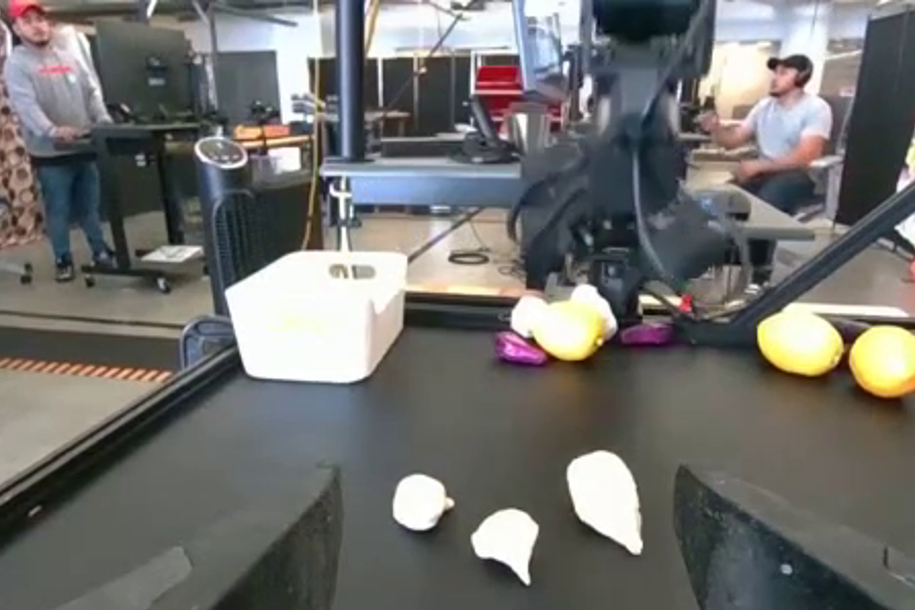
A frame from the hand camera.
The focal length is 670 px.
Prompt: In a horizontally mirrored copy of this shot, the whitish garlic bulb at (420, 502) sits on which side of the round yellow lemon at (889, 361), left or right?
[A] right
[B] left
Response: [A] right

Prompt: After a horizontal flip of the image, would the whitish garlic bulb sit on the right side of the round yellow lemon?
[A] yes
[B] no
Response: [A] yes

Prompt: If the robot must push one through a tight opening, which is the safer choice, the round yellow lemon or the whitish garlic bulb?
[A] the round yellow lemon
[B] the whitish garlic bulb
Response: [B] the whitish garlic bulb

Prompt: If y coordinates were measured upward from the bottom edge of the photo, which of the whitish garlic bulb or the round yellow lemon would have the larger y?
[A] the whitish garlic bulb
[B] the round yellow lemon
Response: [B] the round yellow lemon

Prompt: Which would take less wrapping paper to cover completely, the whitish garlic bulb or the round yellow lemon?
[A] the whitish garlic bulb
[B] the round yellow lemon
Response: [A] the whitish garlic bulb

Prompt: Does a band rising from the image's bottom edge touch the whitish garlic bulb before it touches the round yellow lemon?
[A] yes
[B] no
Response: [A] yes

